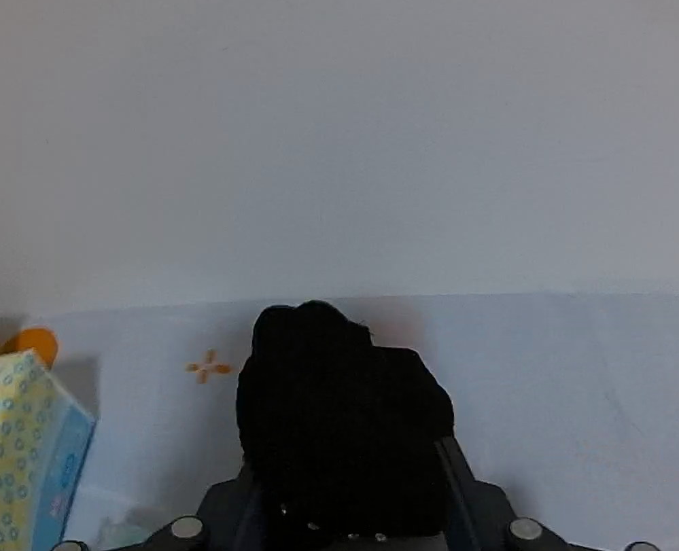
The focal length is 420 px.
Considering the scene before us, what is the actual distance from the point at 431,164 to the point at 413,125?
0.016 m

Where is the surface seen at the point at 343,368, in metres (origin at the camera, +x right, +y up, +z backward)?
(0.001, -0.024, -0.106)

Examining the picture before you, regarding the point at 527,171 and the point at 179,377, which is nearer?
the point at 527,171

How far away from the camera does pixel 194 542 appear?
0.211 feet

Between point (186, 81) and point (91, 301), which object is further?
point (91, 301)

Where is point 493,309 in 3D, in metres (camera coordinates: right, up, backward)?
(0.064, -0.013, -0.166)

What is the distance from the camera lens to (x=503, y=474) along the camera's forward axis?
0.358 ft

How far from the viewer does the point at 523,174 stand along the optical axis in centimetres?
13.6

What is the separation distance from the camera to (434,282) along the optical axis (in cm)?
17.3

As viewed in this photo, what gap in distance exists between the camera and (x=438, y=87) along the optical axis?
12.2cm

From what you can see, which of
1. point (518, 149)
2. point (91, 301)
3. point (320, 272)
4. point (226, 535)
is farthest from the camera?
point (91, 301)

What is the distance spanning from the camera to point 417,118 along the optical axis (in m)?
0.130

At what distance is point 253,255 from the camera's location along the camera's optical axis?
0.572 feet

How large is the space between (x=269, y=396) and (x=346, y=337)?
0.086 feet

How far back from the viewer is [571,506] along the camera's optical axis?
3.77 inches

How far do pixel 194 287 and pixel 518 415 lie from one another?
14.8 centimetres

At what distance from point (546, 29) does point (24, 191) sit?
21.6cm

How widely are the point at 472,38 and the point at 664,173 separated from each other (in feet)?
0.293

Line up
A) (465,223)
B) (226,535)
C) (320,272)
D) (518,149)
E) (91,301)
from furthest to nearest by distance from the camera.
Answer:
(91,301) > (320,272) > (465,223) > (518,149) > (226,535)

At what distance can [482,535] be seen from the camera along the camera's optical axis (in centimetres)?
6.9

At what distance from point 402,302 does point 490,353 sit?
0.044m

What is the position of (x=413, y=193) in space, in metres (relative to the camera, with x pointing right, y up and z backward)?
(0.026, 0.030, -0.148)

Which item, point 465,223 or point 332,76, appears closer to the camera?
point 332,76
